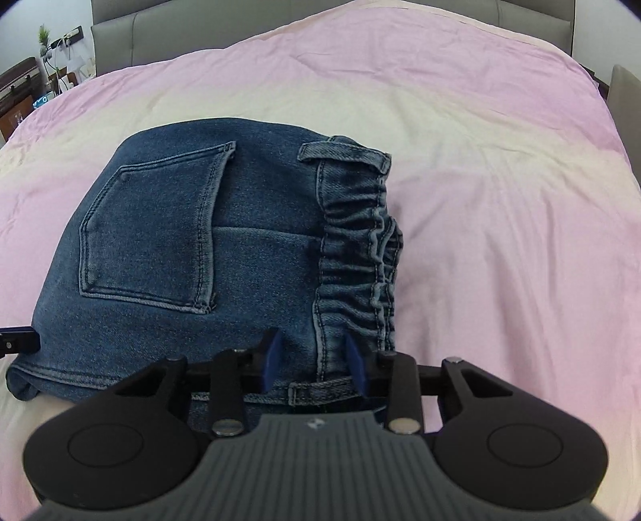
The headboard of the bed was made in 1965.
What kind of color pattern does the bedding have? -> Soft, blended pink and cream bands
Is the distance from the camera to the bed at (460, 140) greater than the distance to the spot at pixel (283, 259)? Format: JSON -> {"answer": true}
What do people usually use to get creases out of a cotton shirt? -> A hot iron or steamer
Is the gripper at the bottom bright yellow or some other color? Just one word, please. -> Black
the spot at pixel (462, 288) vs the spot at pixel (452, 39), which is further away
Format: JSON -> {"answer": "spot at pixel (452, 39)"}
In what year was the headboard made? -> The headboard was made in 1965.
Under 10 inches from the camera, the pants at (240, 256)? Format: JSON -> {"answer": true}
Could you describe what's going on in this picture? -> A folded piece of blue denim clothing lies on a bed covered in soft pink and cream bedding. A black gripper reaches in from the bottom of the view, with its fingers at the near edge of the denim. Behind the bedding there is a grey padded headboard, and some furniture and small items sit in the upper left corner.
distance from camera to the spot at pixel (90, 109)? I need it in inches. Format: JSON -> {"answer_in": 18.3}
